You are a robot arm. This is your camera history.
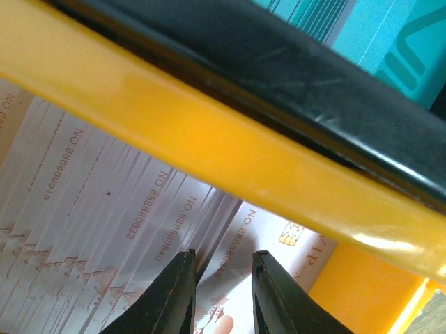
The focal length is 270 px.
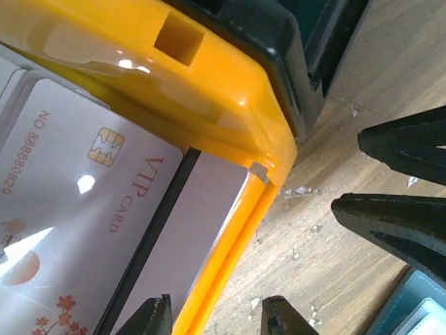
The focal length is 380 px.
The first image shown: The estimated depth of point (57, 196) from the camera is 8.9 centimeters.
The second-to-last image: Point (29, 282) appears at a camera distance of 9.3 centimeters.
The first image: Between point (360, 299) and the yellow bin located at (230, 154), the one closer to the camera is the yellow bin located at (230, 154).
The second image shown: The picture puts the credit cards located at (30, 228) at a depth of 11.5 centimeters.
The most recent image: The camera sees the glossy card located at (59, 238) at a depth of 12.0 centimeters.
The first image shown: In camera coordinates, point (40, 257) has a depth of 9.2 centimeters.
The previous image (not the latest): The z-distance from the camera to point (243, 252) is 9.9 centimeters.
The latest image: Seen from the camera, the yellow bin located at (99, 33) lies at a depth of 6.3 centimeters.
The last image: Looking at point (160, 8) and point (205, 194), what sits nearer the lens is point (160, 8).
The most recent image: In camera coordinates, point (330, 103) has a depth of 16.6 centimeters.
